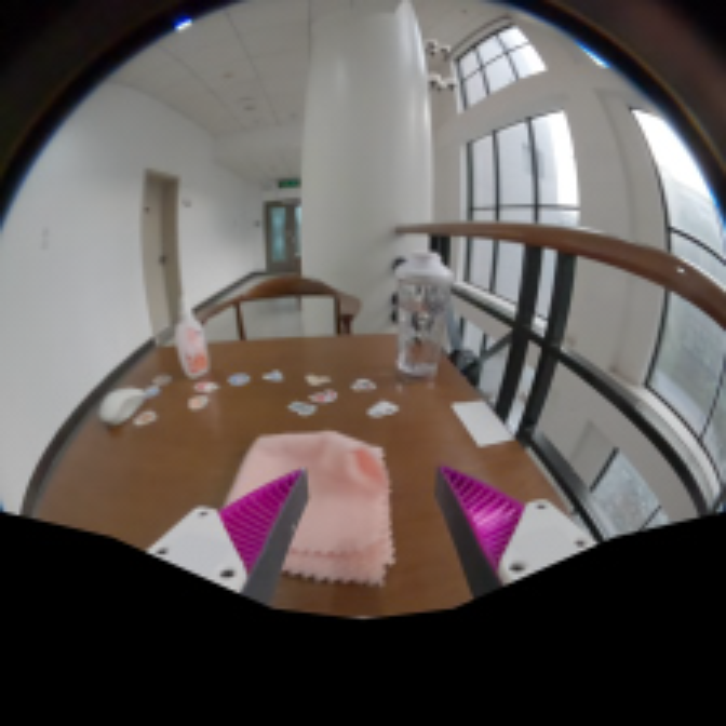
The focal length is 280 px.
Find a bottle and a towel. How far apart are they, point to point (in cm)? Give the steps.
Bottle: pixel (426, 283), depth ≈ 39.3 cm
Towel: pixel (345, 533), depth ≈ 20.1 cm
Offset in the image plane ≈ 27.4 cm
Depth offset = 39.3 − 20.1 = 19.2 cm
Total distance = √(offset in the image plane² + depth offset²) = √(27.4² + 19.2²) = 33.5 cm
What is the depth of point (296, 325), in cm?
329.9
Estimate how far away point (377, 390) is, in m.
0.442
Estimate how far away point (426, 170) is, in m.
1.371
